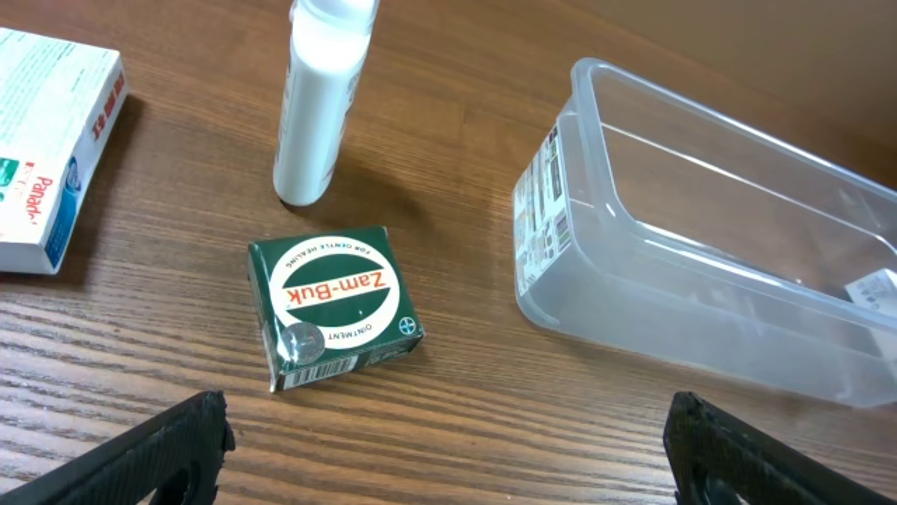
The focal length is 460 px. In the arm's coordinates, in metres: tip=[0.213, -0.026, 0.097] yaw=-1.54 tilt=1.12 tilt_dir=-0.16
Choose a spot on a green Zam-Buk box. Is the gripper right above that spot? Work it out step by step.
Green Zam-Buk box: at (334, 303)
Spot straight below the gripper: (345, 491)
Offset right in the picture: about -0.019 m
Offset up in the picture: about 0.066 m
Picture right, in the arm's axes = (cos(yaw), sin(yaw)) = (cos(-1.54), sin(-1.54)) = (0.031, -1.000)
Picture up, in the arm's axes = (-sin(yaw), cos(yaw)) = (1.000, 0.031)
Move = offset right * picture right + offset up * picture up = -0.019 * (0.031, -1.000) + 0.066 * (1.000, 0.031) = (0.065, 0.021) m
Goal = tip + move = (0.213, -0.026) + (0.065, 0.021) = (0.278, -0.005) m
Distance to move = sqrt(0.065^2 + 0.021^2) = 0.068 m
Lined up (within 0.02 m)? 0.068 >= 0.02, so no
